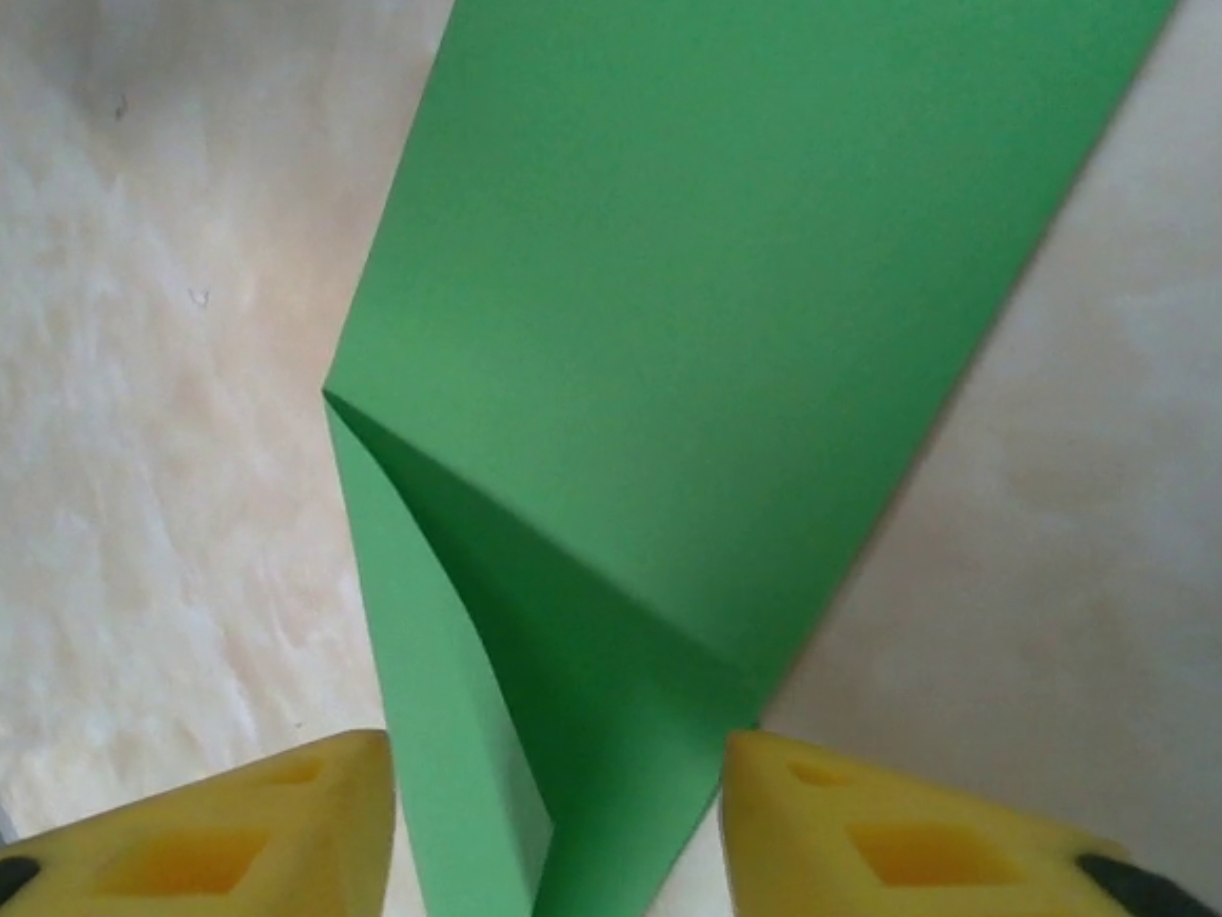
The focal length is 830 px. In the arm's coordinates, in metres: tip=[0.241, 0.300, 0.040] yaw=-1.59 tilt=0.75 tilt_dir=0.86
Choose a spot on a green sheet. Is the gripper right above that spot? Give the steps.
Green sheet: at (725, 199)
Spot straight below the gripper: (681, 708)
Gap right in the image ≈ 0.008 m
Gap up in the image ≈ 0.071 m
Image right, in the arm's axes = (cos(yaw), sin(yaw)) = (cos(-1.59), sin(-1.59)) = (-0.019, -1.000)
Image up, in the arm's axes = (-sin(yaw), cos(yaw)) = (1.000, -0.019)
Move = gap right × image right + gap up × image up = 0.008 × (-0.019, -1.000) + 0.071 × (1.000, -0.019) = (0.071, -0.009) m
New position = tip + move = (0.241, 0.300) + (0.071, -0.009) = (0.312, 0.291) m
Distance to move = √(0.071² + (-0.009)²) = 0.072 m
Lined up (within 0.02 m)? 0.072 ≥ 0.02, so no
